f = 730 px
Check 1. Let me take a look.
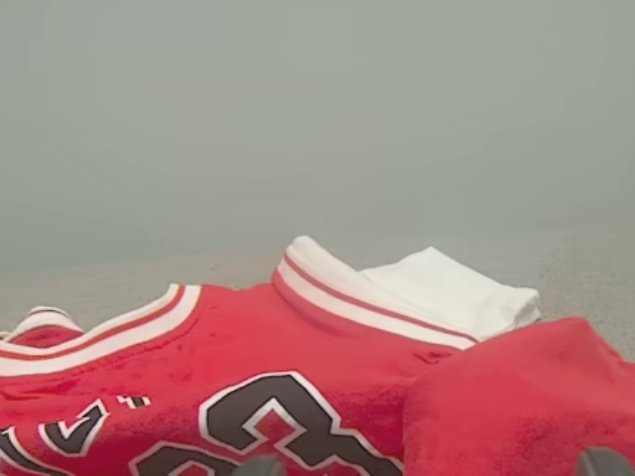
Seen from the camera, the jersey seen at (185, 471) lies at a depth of 262 mm.
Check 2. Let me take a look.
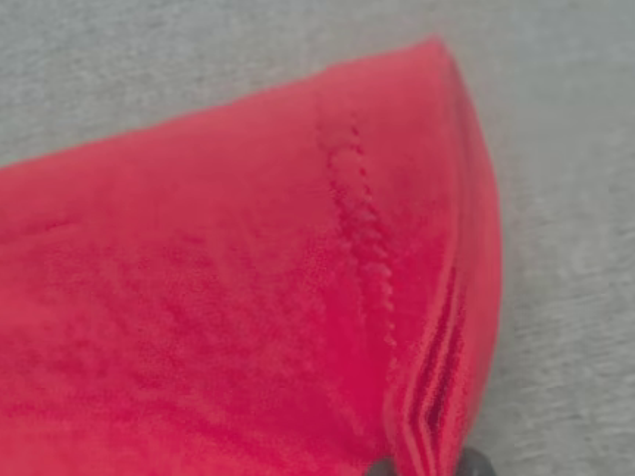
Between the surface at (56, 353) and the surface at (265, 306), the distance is 36 mm.
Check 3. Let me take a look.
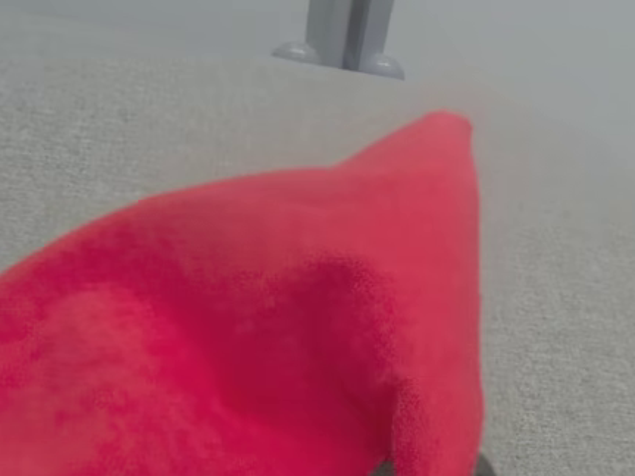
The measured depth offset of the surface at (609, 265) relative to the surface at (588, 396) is 56 mm.
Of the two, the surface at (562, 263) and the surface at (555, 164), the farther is the surface at (555, 164).
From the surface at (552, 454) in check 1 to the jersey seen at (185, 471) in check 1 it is 134 mm.
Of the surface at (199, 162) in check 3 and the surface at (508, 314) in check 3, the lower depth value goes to the surface at (508, 314) in check 3.
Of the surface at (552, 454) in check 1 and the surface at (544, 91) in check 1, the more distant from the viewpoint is the surface at (544, 91) in check 1.
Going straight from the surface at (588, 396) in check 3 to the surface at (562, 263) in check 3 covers 65 mm.
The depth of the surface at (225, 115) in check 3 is 295 mm.
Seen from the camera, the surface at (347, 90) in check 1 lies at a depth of 801 mm.
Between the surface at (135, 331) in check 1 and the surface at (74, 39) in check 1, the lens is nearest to the surface at (135, 331) in check 1.
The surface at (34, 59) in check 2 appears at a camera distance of 176 mm.
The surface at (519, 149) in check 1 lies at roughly 784 mm from the camera.
